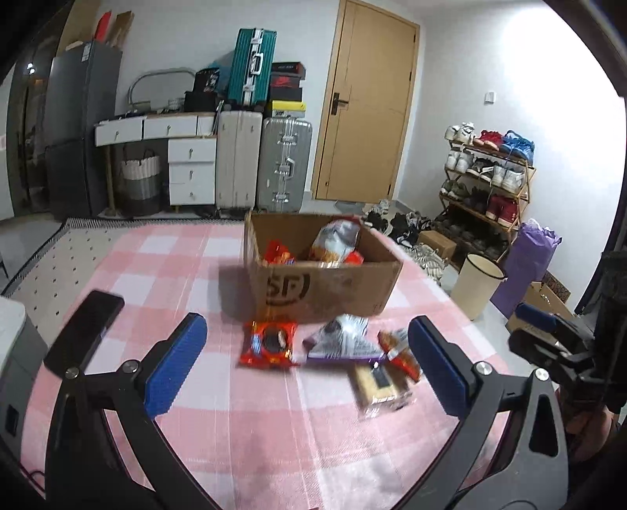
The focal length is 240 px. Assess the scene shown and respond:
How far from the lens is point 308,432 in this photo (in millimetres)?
187

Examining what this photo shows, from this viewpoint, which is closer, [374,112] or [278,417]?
[278,417]

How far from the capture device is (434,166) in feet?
6.410

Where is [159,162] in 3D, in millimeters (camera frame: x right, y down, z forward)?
(-1106, -626, 1486)

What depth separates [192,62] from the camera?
1.390 metres

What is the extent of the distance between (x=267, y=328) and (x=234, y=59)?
5.575 ft

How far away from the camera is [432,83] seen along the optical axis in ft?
5.821

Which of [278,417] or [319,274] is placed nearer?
[278,417]

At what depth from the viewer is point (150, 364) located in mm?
63

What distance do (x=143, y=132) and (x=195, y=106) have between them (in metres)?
0.403

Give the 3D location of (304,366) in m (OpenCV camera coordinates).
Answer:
(-0.003, 0.145, 0.263)

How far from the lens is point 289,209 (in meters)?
1.790

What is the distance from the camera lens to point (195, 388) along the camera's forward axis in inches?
8.20

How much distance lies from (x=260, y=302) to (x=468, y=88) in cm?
230.4

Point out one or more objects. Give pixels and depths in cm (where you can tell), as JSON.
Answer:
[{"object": "cardboard box", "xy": [321, 283], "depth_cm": 28.9}, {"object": "wall", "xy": [549, 98]}]

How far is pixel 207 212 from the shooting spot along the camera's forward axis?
1666mm

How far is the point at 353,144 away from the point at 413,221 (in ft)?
3.105

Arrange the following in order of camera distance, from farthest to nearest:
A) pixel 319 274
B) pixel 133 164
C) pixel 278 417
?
1. pixel 133 164
2. pixel 319 274
3. pixel 278 417
